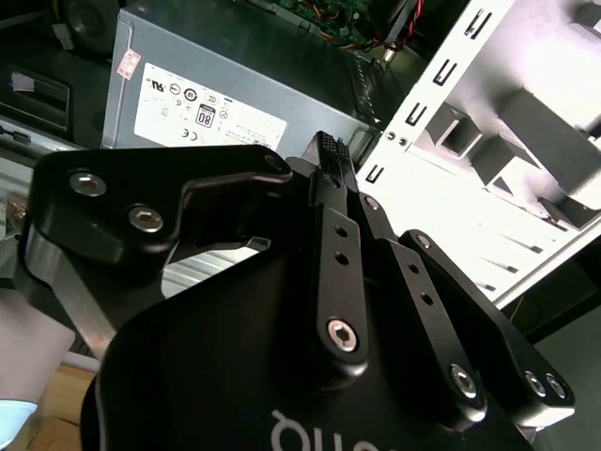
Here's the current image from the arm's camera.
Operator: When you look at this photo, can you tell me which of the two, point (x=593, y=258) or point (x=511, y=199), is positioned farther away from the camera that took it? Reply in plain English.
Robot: That's point (x=593, y=258).
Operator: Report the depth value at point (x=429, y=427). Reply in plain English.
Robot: Somewhere near 2.8 inches.
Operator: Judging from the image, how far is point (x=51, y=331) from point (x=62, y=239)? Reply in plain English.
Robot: It comes to 16.6 inches.
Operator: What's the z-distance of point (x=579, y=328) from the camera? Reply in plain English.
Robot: 66.2 inches, roughly.
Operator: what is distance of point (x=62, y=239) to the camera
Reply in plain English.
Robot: The depth is 2.9 inches.
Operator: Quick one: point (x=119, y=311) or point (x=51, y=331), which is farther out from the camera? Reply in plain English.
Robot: Point (x=51, y=331) is the farther one.
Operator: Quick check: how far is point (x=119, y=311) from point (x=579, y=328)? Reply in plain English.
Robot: Estimated: 84.0 inches.
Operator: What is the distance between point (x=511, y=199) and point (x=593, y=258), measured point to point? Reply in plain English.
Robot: 56.3 inches or so.
